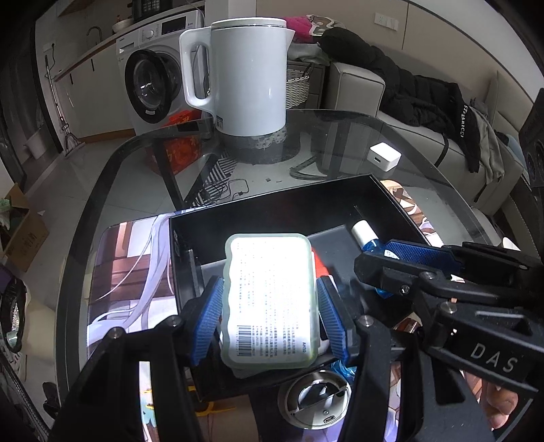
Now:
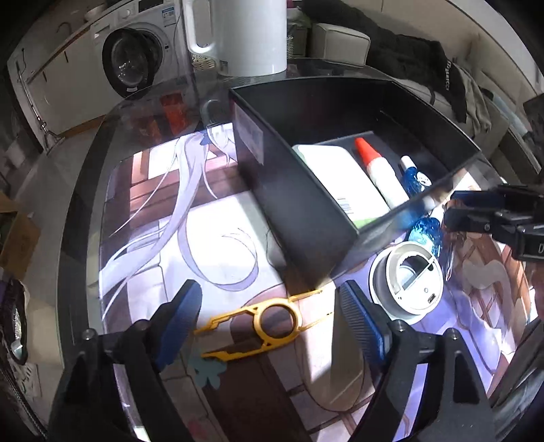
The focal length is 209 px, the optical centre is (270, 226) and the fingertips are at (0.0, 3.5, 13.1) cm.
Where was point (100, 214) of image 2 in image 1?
[90, 276]
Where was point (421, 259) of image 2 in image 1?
[331, 386]
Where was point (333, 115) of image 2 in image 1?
[303, 215]
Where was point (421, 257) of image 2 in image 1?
[332, 385]
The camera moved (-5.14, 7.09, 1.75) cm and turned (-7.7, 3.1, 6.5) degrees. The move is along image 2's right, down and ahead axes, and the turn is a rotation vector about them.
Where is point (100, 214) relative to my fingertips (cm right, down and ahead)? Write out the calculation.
In image 1: (90, 276)
Lens distortion: too large to triangulate
Estimated depth: about 15.3 cm
Right of the camera: about -16.5 cm
Down from the camera: about -1.2 cm
From the fingertips = (right, down, depth) - fingertips = (-16.5, -1.2, 15.3) - (0.0, 3.5, 13.1) = (-16.5, -4.7, 2.2) cm
Is that point where the fingertips would close? no
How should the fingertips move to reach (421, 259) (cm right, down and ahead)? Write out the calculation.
In image 1: (331, 386)
Lens distortion: too large to triangulate
Estimated depth: about 11.3 cm
Right of the camera: about 10.1 cm
Down from the camera: about 2.3 cm
From the fingertips = (right, down, depth) - fingertips = (10.1, 2.3, 11.3) - (0.0, 3.5, 13.1) = (10.1, -1.2, -1.8) cm
Is that point where the fingertips would close? no
